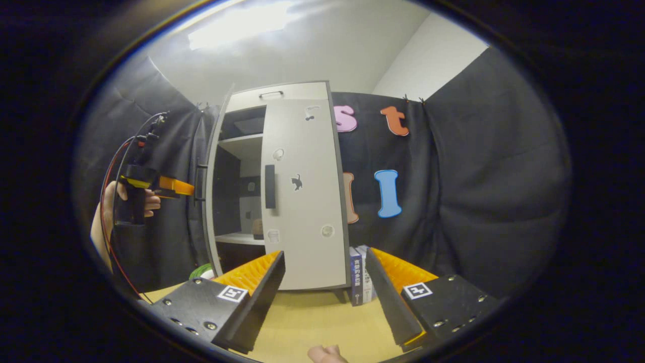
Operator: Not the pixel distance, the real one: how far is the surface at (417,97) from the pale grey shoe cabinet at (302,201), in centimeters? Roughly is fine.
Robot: ~146 centimeters
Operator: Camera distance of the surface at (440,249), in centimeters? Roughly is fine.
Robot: ~79 centimeters
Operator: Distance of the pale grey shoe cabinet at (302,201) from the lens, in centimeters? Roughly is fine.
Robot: ~51 centimeters
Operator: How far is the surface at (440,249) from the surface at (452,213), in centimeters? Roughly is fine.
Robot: ~29 centimeters
